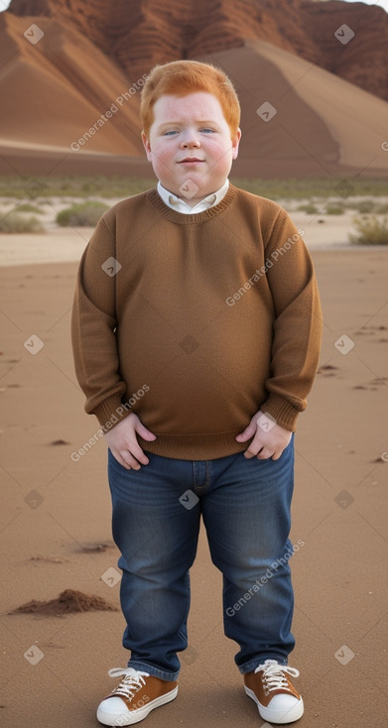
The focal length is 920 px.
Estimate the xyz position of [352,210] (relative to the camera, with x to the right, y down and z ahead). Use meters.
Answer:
(4.38, -4.23, 25.38)

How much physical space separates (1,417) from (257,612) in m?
2.87

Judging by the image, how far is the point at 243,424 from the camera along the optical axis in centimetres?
220

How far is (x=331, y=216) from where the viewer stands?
22.5 m

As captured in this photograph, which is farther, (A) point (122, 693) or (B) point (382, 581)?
(B) point (382, 581)

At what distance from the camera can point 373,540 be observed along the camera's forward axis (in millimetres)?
3227

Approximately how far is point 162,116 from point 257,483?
906mm

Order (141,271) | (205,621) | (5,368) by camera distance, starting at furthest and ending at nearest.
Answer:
(5,368) → (205,621) → (141,271)

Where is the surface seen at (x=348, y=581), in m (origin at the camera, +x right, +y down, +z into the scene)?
(0.49, 0.69, 2.92)

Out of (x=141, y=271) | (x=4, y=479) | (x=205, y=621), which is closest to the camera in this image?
(x=141, y=271)

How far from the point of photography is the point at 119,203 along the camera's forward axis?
2.26 metres

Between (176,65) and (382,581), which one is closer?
(176,65)

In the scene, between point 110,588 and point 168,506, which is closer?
point 168,506

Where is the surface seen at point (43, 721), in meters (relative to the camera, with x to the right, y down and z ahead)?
(-0.36, 0.86, 2.20)

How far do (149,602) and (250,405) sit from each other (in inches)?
21.6

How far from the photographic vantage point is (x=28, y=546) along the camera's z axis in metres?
3.21

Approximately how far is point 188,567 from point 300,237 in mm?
873

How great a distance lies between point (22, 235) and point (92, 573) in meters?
13.7

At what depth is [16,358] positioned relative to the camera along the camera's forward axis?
618 cm

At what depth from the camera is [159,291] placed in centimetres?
215

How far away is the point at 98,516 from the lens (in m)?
3.45

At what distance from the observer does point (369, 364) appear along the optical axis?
5.93 m

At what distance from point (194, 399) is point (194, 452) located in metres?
0.13
